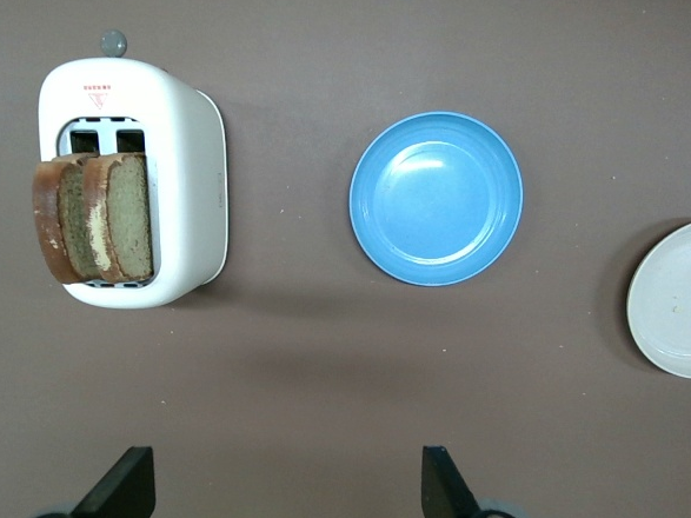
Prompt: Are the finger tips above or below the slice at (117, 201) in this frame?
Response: Below

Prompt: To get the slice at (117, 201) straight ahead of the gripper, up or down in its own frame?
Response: Up

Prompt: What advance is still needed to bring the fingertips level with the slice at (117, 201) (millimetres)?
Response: Approximately 202 mm

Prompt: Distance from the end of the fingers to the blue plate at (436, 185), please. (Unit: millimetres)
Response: Approximately 439 mm

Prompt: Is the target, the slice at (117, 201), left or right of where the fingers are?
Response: Left

